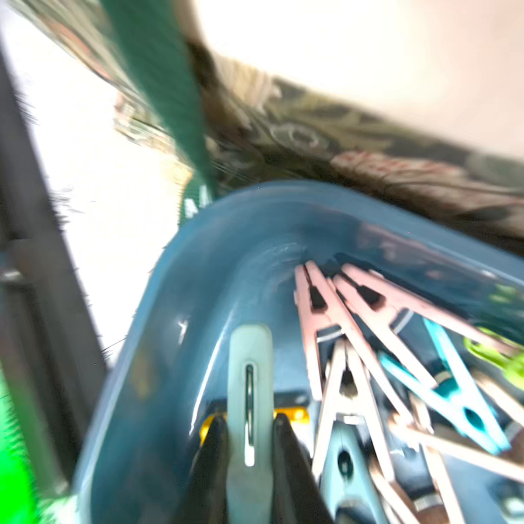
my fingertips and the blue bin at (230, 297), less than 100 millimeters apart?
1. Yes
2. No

1

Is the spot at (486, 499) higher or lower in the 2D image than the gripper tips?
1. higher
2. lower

2

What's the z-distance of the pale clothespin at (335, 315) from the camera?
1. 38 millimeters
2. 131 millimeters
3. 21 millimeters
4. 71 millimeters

2

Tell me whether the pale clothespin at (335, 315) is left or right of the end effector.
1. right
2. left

1

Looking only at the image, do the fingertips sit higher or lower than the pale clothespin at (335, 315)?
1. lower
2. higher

1

